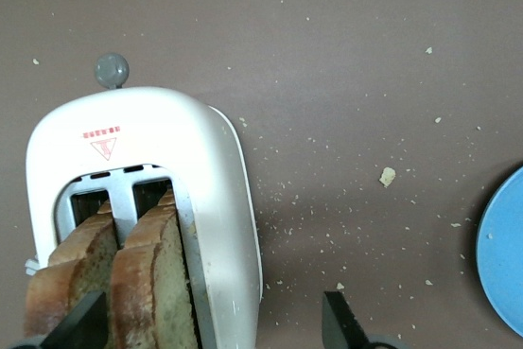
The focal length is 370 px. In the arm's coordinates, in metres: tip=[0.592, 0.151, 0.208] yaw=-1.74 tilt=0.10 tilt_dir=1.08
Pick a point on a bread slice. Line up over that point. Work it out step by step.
Bread slice: pixel (152, 313)
Going straight down, the gripper lands at: (231, 256)
Error right in the image ≈ -0.030 m
Error up in the image ≈ -0.008 m
Image right, in the arm's axes = (cos(yaw), sin(yaw)) = (cos(-1.74), sin(-1.74)) = (-0.168, -0.986)
Image up, in the arm's axes = (-sin(yaw), cos(yaw)) = (0.986, -0.168)
Move = error right × image right + error up × image up = -0.030 × (-0.168, -0.986) + (-0.008) × (0.986, -0.168) = (-0.003, 0.031) m
Target = tip + move = (0.592, 0.151) + (-0.003, 0.031) = (0.589, 0.182) m
Distance to move = √((-0.003)² + 0.031²) = 0.031 m
Already lined up (within 0.02 m)? 0.031 ≥ 0.02, so no
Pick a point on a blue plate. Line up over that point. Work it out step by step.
Blue plate: pixel (507, 239)
Going straight down, the gripper lands at: (231, 256)
Error right in the image ≈ 0.255 m
Error up in the image ≈ -0.033 m, after correcting for the viewing angle (in raw pixels, the point is above the landing spot)
Image right, in the arm's axes = (cos(yaw), sin(yaw)) = (cos(-1.74), sin(-1.74)) = (-0.168, -0.986)
Image up, in the arm's axes = (-sin(yaw), cos(yaw)) = (0.986, -0.168)
Move = error right × image right + error up × image up = 0.255 × (-0.168, -0.986) + (-0.033) × (0.986, -0.168) = (-0.075, -0.246) m
Target = tip + move = (0.592, 0.151) + (-0.075, -0.246) = (0.517, -0.095) m
Distance to move = √((-0.075)² + (-0.246)²) = 0.257 m
Already lined up (within 0.02 m)? 0.257 ≥ 0.02, so no
